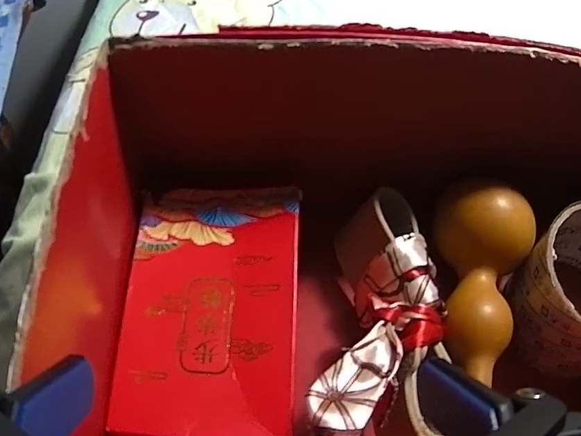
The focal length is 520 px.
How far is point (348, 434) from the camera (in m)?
0.18
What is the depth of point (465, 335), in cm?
23.4
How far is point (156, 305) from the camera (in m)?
0.23
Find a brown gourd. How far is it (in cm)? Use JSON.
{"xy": [486, 227], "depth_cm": 24.6}
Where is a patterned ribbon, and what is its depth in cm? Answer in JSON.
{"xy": [396, 299], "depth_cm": 23.9}
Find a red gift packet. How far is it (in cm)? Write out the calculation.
Location: (203, 375)
Endpoints: (121, 323), (294, 328)
Size in the image = √((294 − 121)² + (328 − 323)²) = 173 px
Actual size ≈ 7.8 cm
Distance from the camera = focal length × actual size / size in the image = 520 × 7.8 / 173 = 23.4 cm
